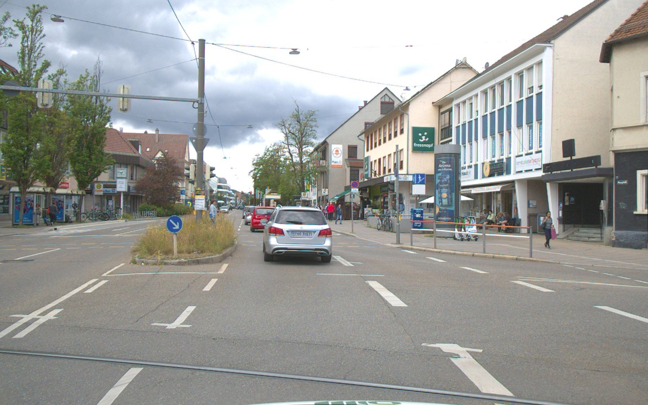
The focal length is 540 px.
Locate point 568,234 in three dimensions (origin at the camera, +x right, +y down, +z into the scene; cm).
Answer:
(1253, 176, 2850)

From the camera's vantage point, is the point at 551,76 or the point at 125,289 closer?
the point at 125,289

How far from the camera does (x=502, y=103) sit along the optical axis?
118 feet

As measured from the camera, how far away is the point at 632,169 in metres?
23.7

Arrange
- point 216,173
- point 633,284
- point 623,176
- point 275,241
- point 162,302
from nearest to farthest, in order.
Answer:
point 162,302
point 633,284
point 275,241
point 216,173
point 623,176

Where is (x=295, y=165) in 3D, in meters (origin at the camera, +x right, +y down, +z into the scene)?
(-4.60, -4.33, 73.56)

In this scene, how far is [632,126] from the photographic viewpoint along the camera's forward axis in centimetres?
2376

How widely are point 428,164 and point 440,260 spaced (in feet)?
104

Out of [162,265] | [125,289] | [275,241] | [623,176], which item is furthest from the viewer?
[623,176]

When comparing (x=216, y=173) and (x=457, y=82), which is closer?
(x=216, y=173)

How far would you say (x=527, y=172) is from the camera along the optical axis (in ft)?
104

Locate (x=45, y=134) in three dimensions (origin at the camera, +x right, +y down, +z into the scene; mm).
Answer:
(-19094, -4158, 36658)

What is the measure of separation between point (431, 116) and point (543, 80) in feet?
55.4

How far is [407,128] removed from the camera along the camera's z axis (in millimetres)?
47120

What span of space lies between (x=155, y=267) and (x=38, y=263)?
11.3ft

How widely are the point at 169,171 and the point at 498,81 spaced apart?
176 ft

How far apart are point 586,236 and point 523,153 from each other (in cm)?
683

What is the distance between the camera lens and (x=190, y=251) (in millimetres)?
14435

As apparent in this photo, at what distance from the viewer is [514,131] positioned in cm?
3329

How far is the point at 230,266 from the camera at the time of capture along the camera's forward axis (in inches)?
503

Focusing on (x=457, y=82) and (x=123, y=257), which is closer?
(x=123, y=257)

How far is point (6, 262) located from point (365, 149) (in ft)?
172

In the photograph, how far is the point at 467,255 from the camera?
59.1ft
